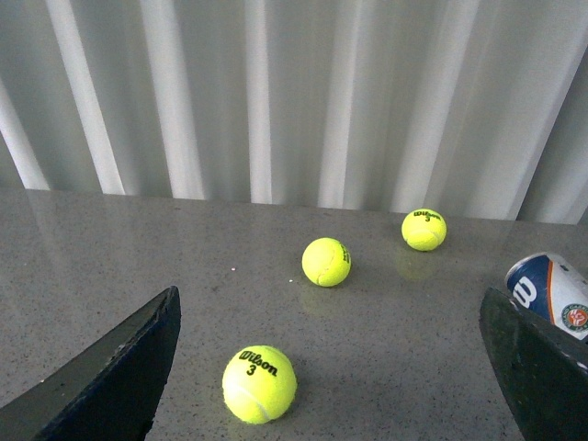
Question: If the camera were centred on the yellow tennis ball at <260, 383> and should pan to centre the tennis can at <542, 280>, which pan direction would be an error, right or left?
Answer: left

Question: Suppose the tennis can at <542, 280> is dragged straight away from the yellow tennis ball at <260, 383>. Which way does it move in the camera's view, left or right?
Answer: right

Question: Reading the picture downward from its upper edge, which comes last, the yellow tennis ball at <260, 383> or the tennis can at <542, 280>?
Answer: the yellow tennis ball

